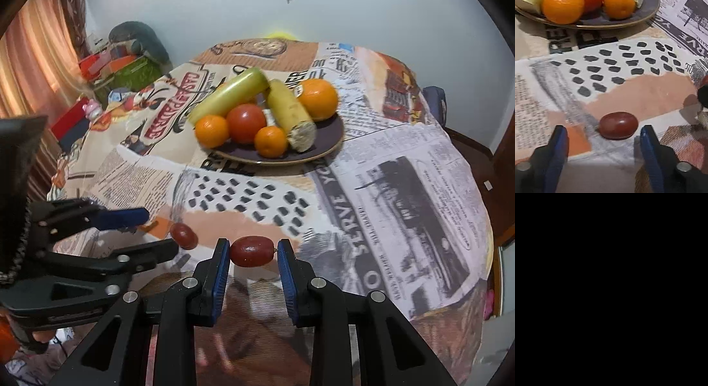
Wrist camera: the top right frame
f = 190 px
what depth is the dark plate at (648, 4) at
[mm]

~223 millimeters

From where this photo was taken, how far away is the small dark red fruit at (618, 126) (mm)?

~130 millimeters

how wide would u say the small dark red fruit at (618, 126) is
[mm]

~29 millimeters

